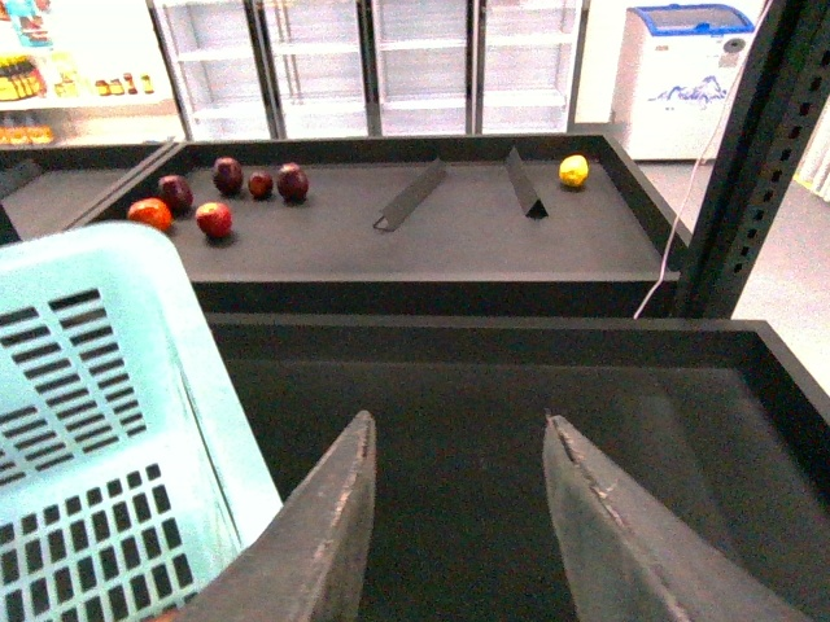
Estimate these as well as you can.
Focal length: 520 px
1. How far is the basket from where the picture was taken? I need it in cm. Leave out the unit.
37.0
2. Would you mind estimating how wide the apple at pixel (214, 219) is? I need it in cm. Leave out the unit.
7.2
3. need distance the apple at pixel (214, 219) to the basket at pixel (136, 486)
I need it in cm. Leave out the unit.
82.5
4. Along the viewing direction, how far away is the apple at pixel (214, 219)? I need it in cm. Leave out the unit.
109.3
